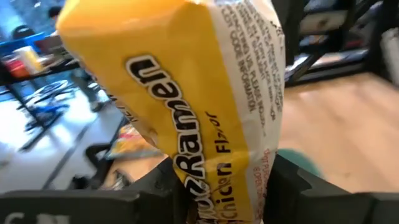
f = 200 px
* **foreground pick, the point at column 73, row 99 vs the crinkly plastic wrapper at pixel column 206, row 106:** crinkly plastic wrapper at pixel column 206, row 106
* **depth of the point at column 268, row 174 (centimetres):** 7.2
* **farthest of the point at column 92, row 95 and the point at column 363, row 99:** point at column 92, row 95
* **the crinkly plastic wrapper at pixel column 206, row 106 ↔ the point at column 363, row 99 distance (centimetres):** 58.9
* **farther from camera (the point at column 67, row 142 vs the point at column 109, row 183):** point at column 67, row 142
